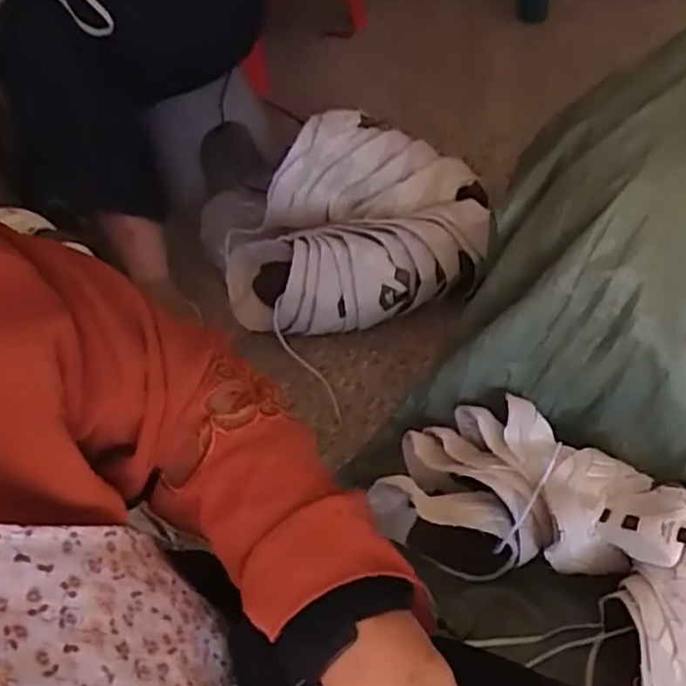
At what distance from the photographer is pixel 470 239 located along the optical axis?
0.980 metres

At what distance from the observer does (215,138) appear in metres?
1.209

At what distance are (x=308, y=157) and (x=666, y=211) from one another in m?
0.592

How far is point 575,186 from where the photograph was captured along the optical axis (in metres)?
0.707

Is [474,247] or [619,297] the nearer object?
[619,297]

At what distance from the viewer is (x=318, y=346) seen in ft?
3.519

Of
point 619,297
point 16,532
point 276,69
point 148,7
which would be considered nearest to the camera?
point 16,532

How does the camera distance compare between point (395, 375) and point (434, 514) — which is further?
point (395, 375)

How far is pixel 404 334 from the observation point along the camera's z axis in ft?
3.404

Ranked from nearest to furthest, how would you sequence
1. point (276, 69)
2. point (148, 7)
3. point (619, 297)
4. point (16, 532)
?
point (16, 532) < point (619, 297) < point (148, 7) < point (276, 69)

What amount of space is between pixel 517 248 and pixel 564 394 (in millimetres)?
174

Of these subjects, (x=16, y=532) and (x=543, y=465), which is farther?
(x=543, y=465)

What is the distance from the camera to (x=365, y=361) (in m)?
1.027

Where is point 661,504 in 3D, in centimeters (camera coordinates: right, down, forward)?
(31.9, 16.2, 65.8)

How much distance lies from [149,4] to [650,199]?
0.684 m

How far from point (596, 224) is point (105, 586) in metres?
0.591

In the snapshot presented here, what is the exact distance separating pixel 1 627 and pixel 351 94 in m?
1.295

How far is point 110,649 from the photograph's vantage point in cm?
24.4

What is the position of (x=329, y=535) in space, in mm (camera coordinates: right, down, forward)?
(-6, 89, 311)

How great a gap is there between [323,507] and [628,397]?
0.542 metres

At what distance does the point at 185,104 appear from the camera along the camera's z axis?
106.5 cm

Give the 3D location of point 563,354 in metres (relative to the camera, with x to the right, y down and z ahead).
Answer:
(0.241, 0.014, 0.740)

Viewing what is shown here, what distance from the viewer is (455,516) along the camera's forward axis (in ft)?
2.334
